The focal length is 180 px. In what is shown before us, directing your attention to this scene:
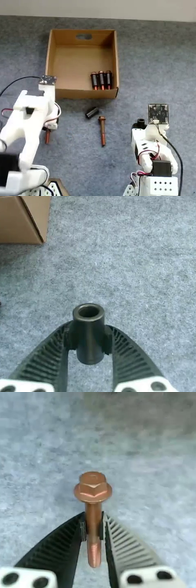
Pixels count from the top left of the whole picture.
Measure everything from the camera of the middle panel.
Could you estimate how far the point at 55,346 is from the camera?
10.0cm

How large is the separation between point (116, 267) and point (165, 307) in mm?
59

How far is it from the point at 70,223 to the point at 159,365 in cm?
15.9

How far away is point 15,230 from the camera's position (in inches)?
6.52

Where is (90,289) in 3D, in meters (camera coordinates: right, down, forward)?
(-0.007, -0.004, 0.172)

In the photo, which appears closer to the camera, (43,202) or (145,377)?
(145,377)

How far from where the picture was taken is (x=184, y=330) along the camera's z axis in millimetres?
159

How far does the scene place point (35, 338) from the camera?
0.159 metres

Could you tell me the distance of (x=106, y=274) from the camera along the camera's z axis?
17.6cm

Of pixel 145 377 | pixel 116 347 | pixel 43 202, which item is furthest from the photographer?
pixel 43 202

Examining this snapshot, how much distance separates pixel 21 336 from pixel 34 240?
0.090 meters

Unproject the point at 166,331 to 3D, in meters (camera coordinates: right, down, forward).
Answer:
(0.059, 0.032, 0.159)

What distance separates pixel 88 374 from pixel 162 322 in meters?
0.076

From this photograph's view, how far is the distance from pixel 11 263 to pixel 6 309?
4.5cm

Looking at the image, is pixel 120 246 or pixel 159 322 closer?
pixel 159 322

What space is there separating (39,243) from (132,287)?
0.332 ft

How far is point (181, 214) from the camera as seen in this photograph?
197 mm

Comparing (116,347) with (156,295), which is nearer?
(116,347)

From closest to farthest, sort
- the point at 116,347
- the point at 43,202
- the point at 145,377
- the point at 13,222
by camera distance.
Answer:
1. the point at 145,377
2. the point at 116,347
3. the point at 13,222
4. the point at 43,202

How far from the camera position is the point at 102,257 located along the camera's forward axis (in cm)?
18.2

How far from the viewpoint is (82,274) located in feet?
0.579

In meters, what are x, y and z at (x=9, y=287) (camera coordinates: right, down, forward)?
(-0.080, -0.006, 0.173)

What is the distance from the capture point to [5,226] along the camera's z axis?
0.528 feet
